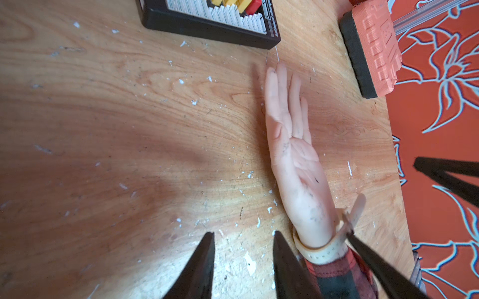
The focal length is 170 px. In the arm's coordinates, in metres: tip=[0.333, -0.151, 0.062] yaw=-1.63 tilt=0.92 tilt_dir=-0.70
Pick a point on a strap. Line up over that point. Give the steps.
Strap: at (321, 250)
Spot straight below the gripper: (205, 224)
Gap right in the image: about 0.108 m
Gap up in the image: about -0.031 m
Image right, in the arm's axes = (cos(yaw), sin(yaw)) = (cos(-1.63), sin(-1.63)) = (-0.059, -0.998)
Image up, in the arm's axes = (-sin(yaw), cos(yaw)) = (0.998, -0.059)
Move = gap right * image right + gap up * image up = 0.108 * (-0.059, -0.998) + (-0.031) * (0.998, -0.059) = (-0.037, -0.106) m
New position = tip + move = (0.333, -0.151) + (-0.037, -0.106) = (0.296, -0.257) m
Distance to move = sqrt((-0.037)^2 + (-0.106)^2) = 0.112 m
Lined up to begin with (within 0.02 m)? 0.112 >= 0.02, so no
